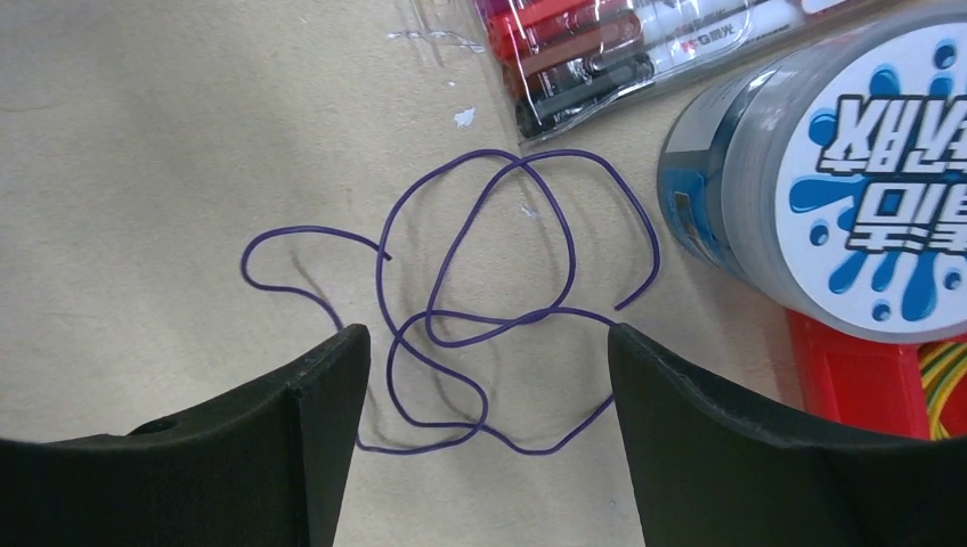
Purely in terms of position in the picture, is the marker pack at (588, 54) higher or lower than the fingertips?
Higher
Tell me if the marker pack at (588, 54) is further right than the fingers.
Yes
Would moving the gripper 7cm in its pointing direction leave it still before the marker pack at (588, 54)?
No
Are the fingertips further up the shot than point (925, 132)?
No
